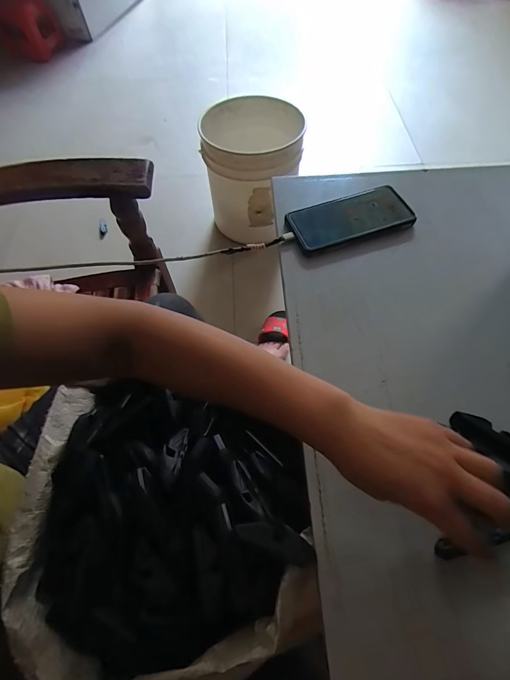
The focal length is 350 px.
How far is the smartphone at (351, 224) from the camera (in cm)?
48.3
